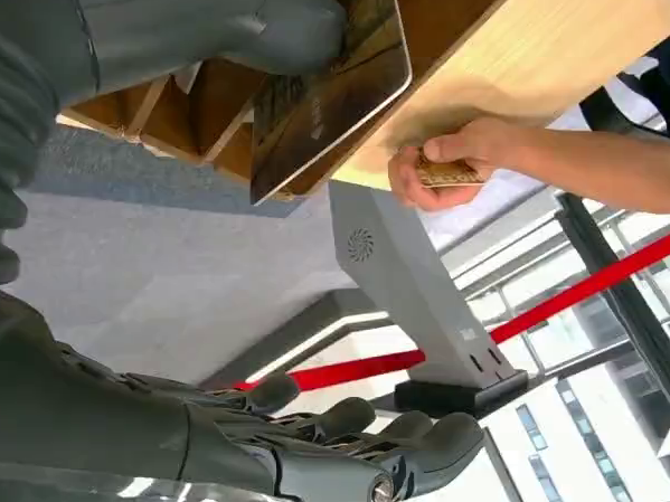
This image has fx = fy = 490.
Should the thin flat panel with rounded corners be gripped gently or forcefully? Gently
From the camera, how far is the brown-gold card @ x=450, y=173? 438 mm.
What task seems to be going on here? A robot seems to be handling a flat card-like panel at a divided wooden holder.
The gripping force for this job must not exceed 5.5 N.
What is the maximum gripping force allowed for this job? The maximum gripping force allowed is 5.5 N.
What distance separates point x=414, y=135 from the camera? 445 mm.
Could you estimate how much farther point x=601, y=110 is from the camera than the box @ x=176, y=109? 565 mm.
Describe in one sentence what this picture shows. Grey robotic hands and a person's hand are around a wooden structure with compartments, with a flat brown card-like panel, a red strip and large windows also in view.
